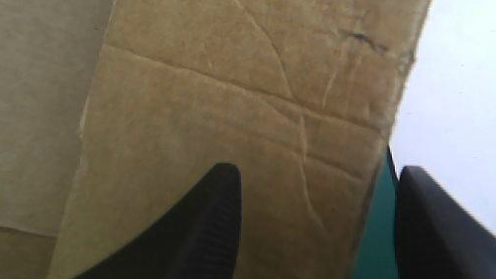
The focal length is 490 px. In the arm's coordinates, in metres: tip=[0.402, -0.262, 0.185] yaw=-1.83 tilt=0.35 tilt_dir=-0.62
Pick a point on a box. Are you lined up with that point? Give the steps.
Box: pixel (266, 55)
Going straight down, the gripper lands at: (318, 200)
Error right in the image: about -0.013 m
Error up in the image: about 0.036 m
Image right, in the arm's axes = (cos(yaw), sin(yaw)) = (cos(-1.83), sin(-1.83)) = (-0.256, -0.967)
Image up, in the arm's axes = (-sin(yaw), cos(yaw)) = (0.967, -0.256)
Move = error right * image right + error up * image up = -0.013 * (-0.256, -0.967) + 0.036 * (0.967, -0.256) = (0.038, 0.003) m
Goal = tip + move = (0.402, -0.262) + (0.038, 0.003) = (0.440, -0.259) m
Distance to move = sqrt(0.038^2 + 0.003^2) = 0.038 m
Lined up (within 0.02 m)? 0.038 >= 0.02, so no
